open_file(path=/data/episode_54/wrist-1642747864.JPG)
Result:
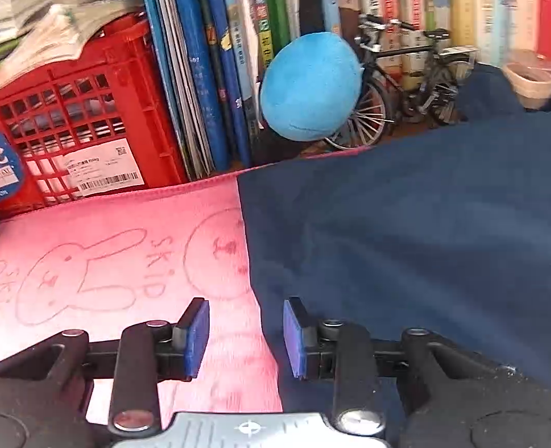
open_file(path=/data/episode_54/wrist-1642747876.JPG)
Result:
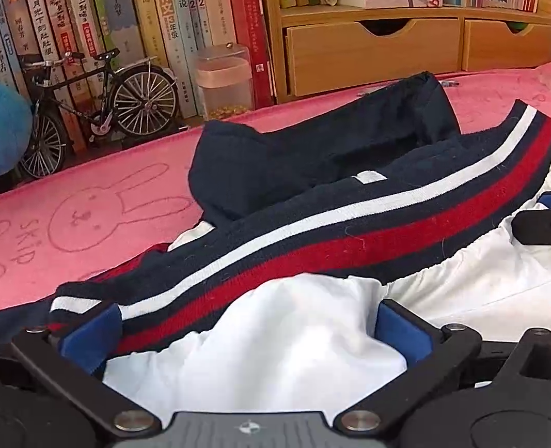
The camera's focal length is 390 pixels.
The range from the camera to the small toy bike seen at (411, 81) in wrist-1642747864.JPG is 11.7 inches.
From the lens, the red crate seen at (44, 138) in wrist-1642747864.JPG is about 10.1 inches away.
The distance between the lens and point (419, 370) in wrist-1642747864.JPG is 3.0 inches.
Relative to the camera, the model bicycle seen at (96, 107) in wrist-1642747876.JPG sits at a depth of 12.3 inches.
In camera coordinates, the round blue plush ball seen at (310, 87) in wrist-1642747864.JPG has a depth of 9.2 inches.
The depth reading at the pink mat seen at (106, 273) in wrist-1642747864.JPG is 9.1 inches.
